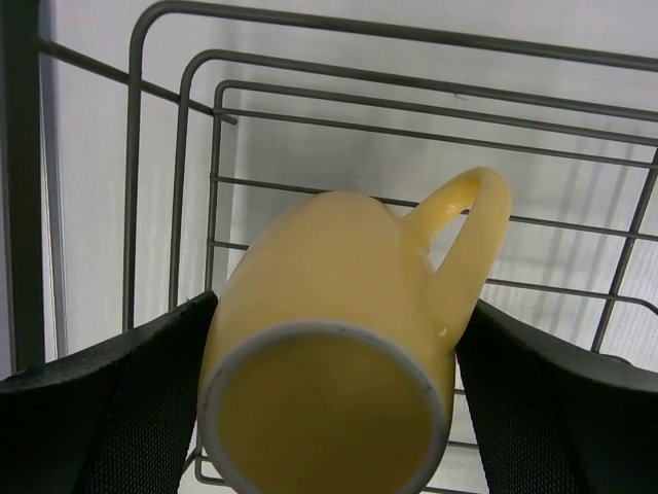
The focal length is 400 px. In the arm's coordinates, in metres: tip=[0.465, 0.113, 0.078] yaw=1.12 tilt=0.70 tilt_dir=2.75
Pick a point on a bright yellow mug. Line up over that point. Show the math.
Bright yellow mug: pixel (327, 381)
Going straight down, the gripper lands at: (330, 299)
Offset right in the image ≈ 0.004 m
Offset up in the image ≈ 0.002 m
Image right, in the arm's axes = (cos(yaw), sin(yaw)) = (cos(1.12), sin(1.12)) = (0.436, 0.900)
Image up, in the arm's axes = (-sin(yaw), cos(yaw)) = (-0.900, 0.436)
Move = offset right × image right + offset up × image up = 0.004 × (0.436, 0.900) + 0.002 × (-0.900, 0.436) = (0.000, 0.004) m
New position = tip + move = (0.465, 0.113) + (0.000, 0.004) = (0.465, 0.117) m
Length of the move = √(0.000² + 0.004²) = 0.004 m
Lined up to begin with (within 0.02 m)? 0.004 < 0.02, so yes
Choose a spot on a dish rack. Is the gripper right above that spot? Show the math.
Dish rack: pixel (224, 115)
Going straight down, the gripper lands at: (330, 299)
Offset right in the image ≈ -0.052 m
Offset up in the image ≈ 0.074 m
Image right, in the arm's axes = (cos(yaw), sin(yaw)) = (cos(1.12), sin(1.12)) = (0.436, 0.900)
Image up, in the arm's axes = (-sin(yaw), cos(yaw)) = (-0.900, 0.436)
Move = offset right × image right + offset up × image up = -0.052 × (0.436, 0.900) + 0.074 × (-0.900, 0.436) = (-0.089, -0.015) m
New position = tip + move = (0.465, 0.113) + (-0.089, -0.015) = (0.376, 0.098) m
Length of the move = √((-0.089)² + (-0.015)²) = 0.090 m
Lined up (within 0.02 m)? 0.090 ≥ 0.02, so no
